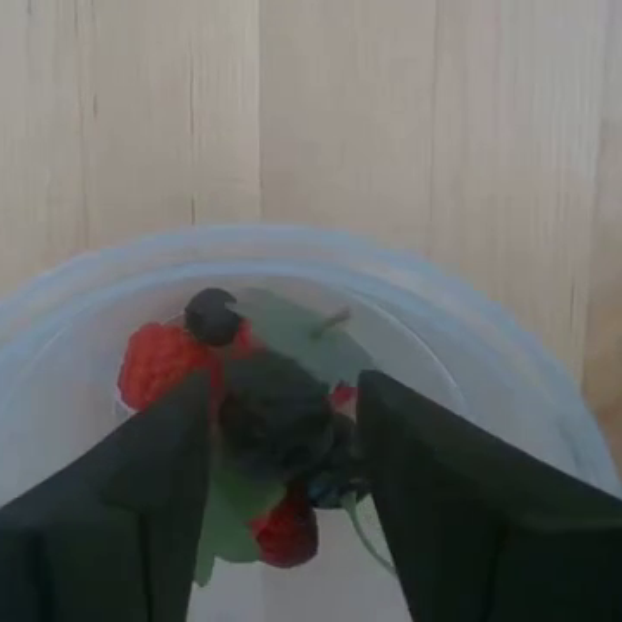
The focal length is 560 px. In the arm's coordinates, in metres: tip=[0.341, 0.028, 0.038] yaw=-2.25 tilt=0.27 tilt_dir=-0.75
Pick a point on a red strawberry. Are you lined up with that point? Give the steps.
Red strawberry: at (163, 355)
Where the gripper would land: (273, 362)
Error right in the picture ≈ -0.027 m
Error up in the picture ≈ 0.006 m
Picture right, in the arm's axes = (cos(yaw), sin(yaw)) = (cos(-2.25), sin(-2.25)) = (-0.628, -0.778)
Picture up, in the arm's axes = (-sin(yaw), cos(yaw)) = (0.778, -0.628)
Move = error right × picture right + error up × picture up = -0.027 × (-0.628, -0.778) + 0.006 × (0.778, -0.628) = (0.022, 0.017) m
Target = tip + move = (0.341, 0.028) + (0.022, 0.017) = (0.363, 0.045) m
Length of the move = √(0.022² + 0.017²) = 0.028 m
Lined up (within 0.02 m)? 0.028 ≥ 0.02, so no
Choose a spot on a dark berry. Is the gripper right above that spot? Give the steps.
Dark berry: at (213, 322)
Where the gripper would land: (273, 362)
Error right in the picture ≈ -0.015 m
Error up in the picture ≈ 0.014 m
Picture right, in the arm's axes = (cos(yaw), sin(yaw)) = (cos(-2.25), sin(-2.25)) = (-0.628, -0.778)
Picture up, in the arm's axes = (-sin(yaw), cos(yaw)) = (0.778, -0.628)
Move = error right × picture right + error up × picture up = -0.015 × (-0.628, -0.778) + 0.014 × (0.778, -0.628) = (0.020, 0.003) m
Target = tip + move = (0.341, 0.028) + (0.020, 0.003) = (0.361, 0.031) m
Length of the move = √(0.020² + 0.003²) = 0.02022 m
Lined up (within 0.02 m)? 0.02022 ≥ 0.02, so no
